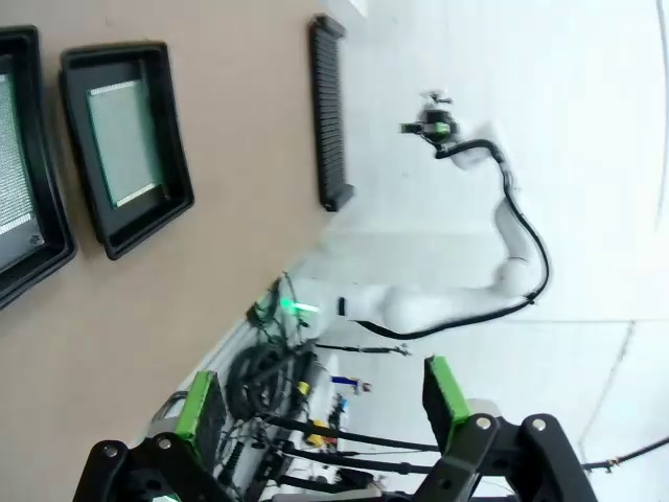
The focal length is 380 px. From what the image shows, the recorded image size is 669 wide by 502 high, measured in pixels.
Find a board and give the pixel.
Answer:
(124,142)

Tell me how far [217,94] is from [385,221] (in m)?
1.748

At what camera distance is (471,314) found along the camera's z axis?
40.03 inches

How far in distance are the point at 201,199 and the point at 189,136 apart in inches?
3.27

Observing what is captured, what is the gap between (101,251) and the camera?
0.314 metres

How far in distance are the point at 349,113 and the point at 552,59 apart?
46.82 inches

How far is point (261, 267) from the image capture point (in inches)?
25.53

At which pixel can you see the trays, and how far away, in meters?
(178, 158), 0.382 meters

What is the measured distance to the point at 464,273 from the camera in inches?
82.34

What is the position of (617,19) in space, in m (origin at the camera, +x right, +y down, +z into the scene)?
(1.588, -1.323, 1.356)

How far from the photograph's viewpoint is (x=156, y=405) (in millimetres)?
385

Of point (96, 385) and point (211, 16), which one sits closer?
point (96, 385)

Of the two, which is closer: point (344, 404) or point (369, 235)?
point (344, 404)

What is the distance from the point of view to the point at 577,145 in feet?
5.561

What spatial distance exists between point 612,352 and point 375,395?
1.730 m

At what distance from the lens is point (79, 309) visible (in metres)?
0.288

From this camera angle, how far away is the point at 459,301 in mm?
1027

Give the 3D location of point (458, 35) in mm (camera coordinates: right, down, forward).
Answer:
(667, -1178, 1699)

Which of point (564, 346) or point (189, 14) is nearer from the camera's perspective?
point (189, 14)
